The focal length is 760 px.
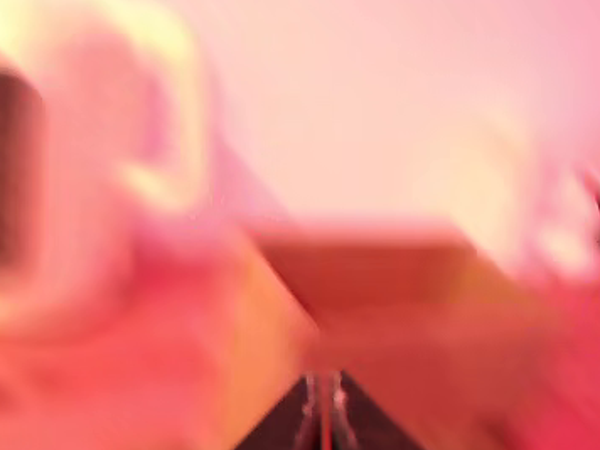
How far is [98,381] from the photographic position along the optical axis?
0.54 meters

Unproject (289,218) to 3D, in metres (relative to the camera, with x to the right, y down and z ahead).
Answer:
(-0.012, -0.008, 0.841)

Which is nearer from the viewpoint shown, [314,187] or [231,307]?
[231,307]

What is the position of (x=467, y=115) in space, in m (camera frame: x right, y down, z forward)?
(0.191, -0.125, 0.867)

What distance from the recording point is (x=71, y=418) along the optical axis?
50.1cm

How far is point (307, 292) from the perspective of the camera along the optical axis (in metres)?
0.47

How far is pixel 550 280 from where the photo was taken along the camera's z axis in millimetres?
834

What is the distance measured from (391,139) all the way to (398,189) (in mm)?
66

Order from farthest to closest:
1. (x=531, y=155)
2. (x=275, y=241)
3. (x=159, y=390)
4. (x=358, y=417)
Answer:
(x=531, y=155) → (x=159, y=390) → (x=275, y=241) → (x=358, y=417)

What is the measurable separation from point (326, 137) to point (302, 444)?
0.72 meters

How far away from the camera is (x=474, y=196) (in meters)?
0.89

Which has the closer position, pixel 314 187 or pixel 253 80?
pixel 253 80

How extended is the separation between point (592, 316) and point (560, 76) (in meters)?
0.29

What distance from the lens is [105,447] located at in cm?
48.4

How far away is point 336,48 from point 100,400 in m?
0.42

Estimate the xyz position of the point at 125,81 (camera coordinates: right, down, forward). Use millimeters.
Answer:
(-134, -111, 586)

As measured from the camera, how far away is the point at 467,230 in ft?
2.95

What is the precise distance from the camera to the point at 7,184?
21.75 inches

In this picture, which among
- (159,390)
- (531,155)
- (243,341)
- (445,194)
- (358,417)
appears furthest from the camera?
(445,194)

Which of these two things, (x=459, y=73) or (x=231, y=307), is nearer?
(x=231, y=307)

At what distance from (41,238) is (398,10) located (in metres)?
0.42

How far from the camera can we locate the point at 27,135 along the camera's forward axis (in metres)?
0.54

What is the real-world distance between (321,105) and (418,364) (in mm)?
449
